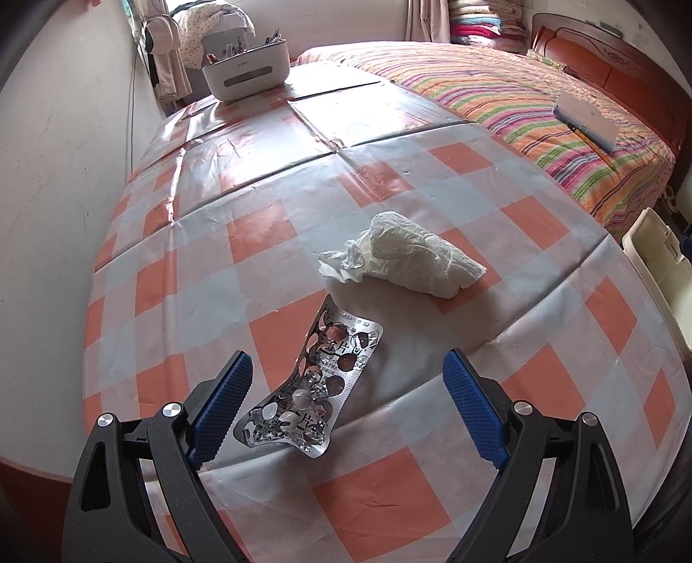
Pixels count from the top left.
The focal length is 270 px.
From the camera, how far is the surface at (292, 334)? Around 6.4in.
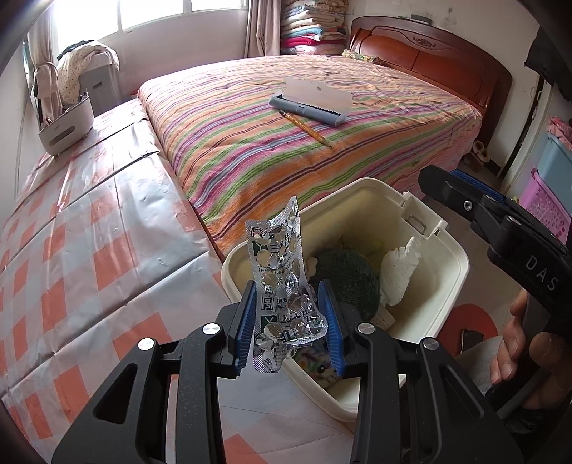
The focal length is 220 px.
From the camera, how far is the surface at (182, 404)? Around 1.6in.
